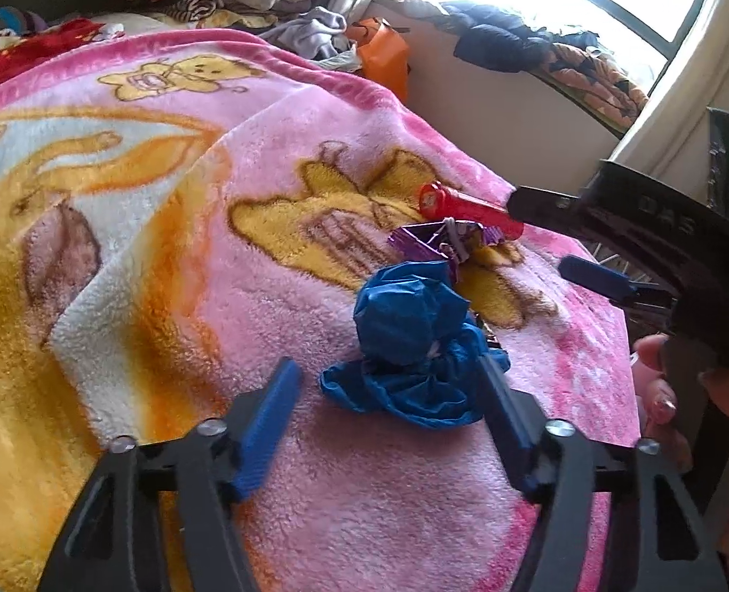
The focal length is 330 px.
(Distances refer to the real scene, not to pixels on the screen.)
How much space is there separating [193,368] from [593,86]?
5.138 feet

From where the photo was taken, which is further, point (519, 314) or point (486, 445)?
point (519, 314)

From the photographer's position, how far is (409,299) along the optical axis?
0.401ft

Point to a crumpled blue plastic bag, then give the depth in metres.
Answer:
[413,350], 0.124 metres

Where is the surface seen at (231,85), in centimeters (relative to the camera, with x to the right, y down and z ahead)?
(-15.7, -23.9, 29.9)

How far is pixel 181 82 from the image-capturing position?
283mm

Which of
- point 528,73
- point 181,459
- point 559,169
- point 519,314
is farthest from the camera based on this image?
point 559,169

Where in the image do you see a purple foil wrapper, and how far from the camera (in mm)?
(443, 243), 202 mm

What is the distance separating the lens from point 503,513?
0.11 meters

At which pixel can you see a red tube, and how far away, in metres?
(466, 207), 0.236 metres

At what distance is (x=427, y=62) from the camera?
127.6 centimetres

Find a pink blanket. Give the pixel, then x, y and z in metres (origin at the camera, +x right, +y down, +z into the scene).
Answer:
[167,264], at (-0.083, -0.012, 0.120)

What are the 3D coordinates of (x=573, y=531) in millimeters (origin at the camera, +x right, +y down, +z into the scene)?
(38, 44, 39)

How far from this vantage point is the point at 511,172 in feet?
4.49

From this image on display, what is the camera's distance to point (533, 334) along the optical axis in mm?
205

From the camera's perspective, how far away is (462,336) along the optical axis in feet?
0.45

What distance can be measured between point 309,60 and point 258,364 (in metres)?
1.32

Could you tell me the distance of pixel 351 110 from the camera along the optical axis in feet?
1.03

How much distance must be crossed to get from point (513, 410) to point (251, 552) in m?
0.09

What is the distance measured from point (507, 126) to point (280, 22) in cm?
118.5

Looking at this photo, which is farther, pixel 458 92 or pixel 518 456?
pixel 458 92
